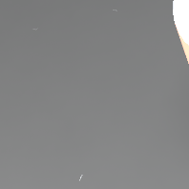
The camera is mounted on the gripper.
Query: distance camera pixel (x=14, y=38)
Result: 0.384 metres
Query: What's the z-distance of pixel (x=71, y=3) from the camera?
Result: 0.375 metres
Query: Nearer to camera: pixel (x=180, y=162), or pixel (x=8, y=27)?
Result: pixel (x=180, y=162)
